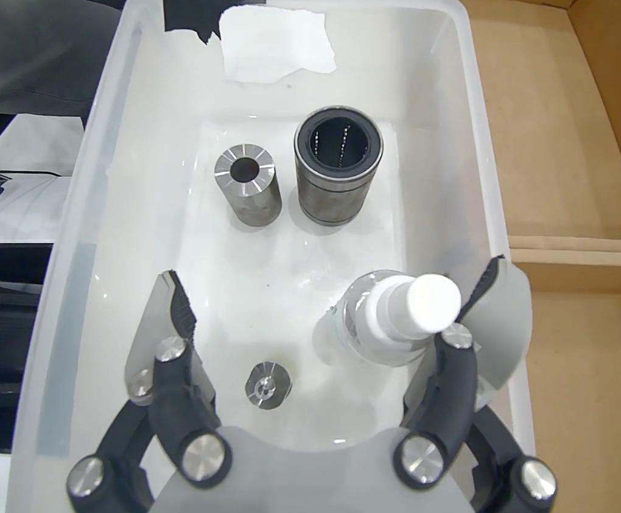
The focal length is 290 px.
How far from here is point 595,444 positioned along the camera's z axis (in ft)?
0.591

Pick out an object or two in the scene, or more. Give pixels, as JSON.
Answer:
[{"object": "clear bin", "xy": [476, 131]}]

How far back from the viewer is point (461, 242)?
0.489 feet

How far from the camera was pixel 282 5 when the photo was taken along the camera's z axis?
6.60 inches

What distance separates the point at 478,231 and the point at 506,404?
0.248 feet

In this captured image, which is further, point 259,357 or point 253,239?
point 253,239

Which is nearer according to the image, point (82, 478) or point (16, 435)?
point (82, 478)

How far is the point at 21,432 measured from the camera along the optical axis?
102 mm

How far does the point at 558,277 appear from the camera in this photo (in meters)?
0.171

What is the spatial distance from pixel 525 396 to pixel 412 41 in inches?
8.37

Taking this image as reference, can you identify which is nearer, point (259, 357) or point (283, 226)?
point (259, 357)

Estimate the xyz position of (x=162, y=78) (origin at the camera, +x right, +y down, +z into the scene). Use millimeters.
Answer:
(-103, -124, 203)

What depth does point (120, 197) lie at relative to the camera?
0.532ft

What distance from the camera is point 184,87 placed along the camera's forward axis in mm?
225

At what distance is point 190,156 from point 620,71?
1.344 feet

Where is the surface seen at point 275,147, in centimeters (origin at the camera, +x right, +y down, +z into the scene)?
(-3.1, -9.3, 24.9)

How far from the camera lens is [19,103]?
1.425 ft

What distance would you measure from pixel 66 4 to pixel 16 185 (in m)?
0.316
